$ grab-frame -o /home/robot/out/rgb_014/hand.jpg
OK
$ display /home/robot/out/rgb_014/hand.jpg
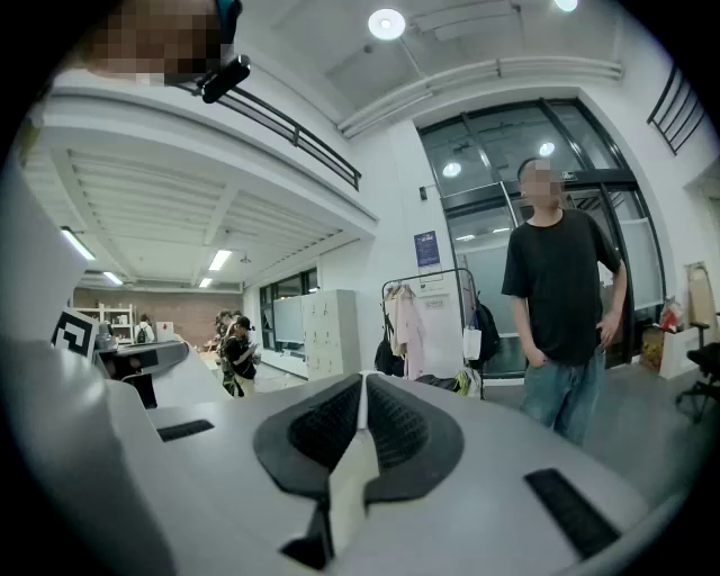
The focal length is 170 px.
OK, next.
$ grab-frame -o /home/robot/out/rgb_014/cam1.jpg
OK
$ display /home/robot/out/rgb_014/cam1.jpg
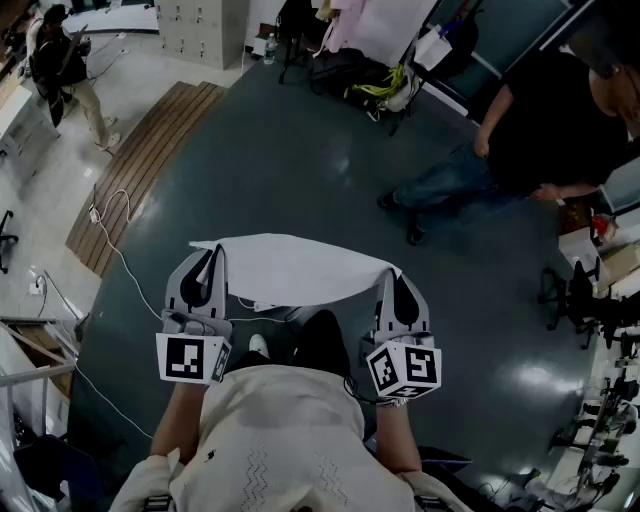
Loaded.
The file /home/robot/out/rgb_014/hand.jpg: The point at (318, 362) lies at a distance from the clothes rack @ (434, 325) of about 1.92 meters.
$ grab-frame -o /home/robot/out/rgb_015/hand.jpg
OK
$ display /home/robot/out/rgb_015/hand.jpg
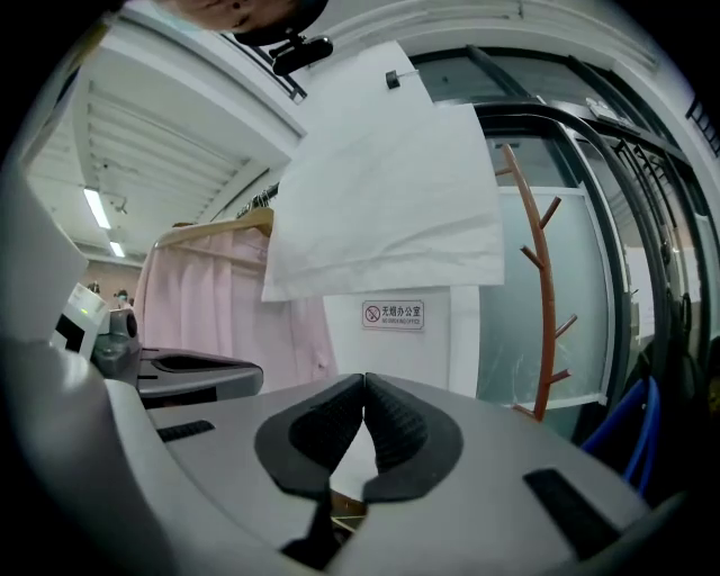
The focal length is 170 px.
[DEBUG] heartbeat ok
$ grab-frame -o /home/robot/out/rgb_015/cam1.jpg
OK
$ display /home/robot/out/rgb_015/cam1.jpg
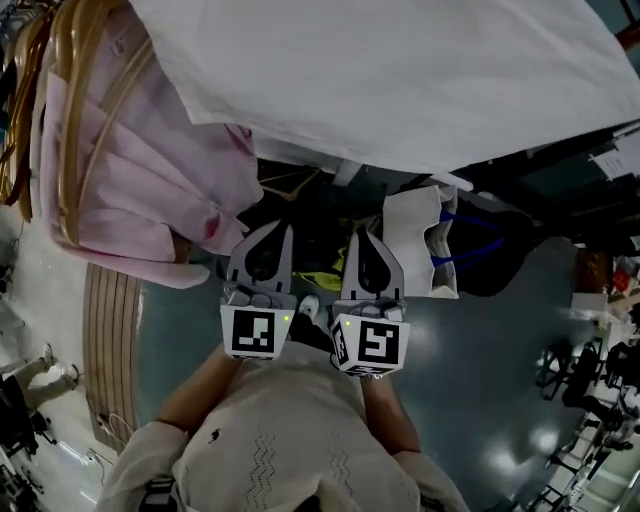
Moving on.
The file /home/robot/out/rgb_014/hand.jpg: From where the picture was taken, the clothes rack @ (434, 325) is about 2.15 meters away.
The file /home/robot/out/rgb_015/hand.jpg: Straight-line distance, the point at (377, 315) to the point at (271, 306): 0.40 meters.
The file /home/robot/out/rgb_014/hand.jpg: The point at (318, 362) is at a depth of 2.67 meters.
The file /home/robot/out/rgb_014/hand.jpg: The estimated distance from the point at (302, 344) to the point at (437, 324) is 3.32 meters.
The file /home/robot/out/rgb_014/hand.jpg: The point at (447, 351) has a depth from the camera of 2.05 meters.
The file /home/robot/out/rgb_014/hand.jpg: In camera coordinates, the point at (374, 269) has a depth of 2.66 meters.
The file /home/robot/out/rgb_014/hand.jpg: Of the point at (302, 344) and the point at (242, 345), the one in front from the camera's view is the point at (242, 345).
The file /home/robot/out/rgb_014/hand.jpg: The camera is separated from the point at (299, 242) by 3.17 meters.
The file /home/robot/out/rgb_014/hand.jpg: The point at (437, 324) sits 2.14 meters from the camera.
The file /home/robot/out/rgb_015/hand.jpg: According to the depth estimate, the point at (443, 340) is 0.55 meters from the camera.
